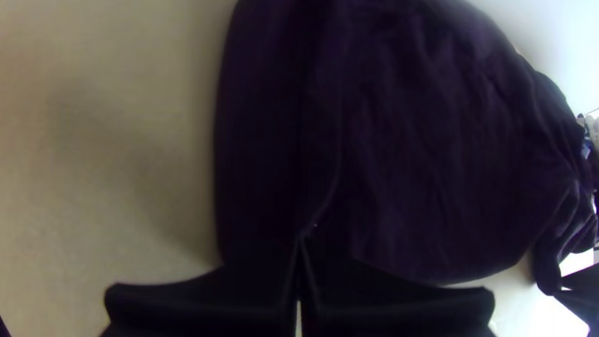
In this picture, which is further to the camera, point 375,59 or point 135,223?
point 375,59

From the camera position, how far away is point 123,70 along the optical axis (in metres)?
0.130

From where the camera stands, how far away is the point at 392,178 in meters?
0.170

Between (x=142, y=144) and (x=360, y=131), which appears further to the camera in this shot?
(x=360, y=131)

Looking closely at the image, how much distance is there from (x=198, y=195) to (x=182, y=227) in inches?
0.67

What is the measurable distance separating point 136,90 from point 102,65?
2.9 centimetres

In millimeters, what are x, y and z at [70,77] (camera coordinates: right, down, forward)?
(-127, -51, 116)

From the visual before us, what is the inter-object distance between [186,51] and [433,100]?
0.622 ft

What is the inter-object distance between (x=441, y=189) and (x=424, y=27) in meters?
0.160

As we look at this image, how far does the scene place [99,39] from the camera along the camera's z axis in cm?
12.7

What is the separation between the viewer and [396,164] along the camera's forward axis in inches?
6.87

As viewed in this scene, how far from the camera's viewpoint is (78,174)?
0.108 metres

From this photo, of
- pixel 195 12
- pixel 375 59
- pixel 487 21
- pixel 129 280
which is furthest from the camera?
pixel 487 21

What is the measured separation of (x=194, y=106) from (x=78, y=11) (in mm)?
116

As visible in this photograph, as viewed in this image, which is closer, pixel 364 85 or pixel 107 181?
pixel 107 181

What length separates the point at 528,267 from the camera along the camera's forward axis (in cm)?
24.2

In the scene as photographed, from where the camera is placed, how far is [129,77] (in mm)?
131

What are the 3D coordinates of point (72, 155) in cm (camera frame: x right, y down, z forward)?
(-11.2, -0.7, 10.9)

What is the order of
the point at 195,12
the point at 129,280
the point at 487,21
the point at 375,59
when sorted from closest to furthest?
the point at 129,280 < the point at 195,12 < the point at 375,59 < the point at 487,21

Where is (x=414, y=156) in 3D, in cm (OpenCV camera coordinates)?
(7.8, -0.8, 18.5)

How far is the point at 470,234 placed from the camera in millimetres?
186

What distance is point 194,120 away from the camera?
0.140 meters

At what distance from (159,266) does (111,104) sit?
0.281 ft
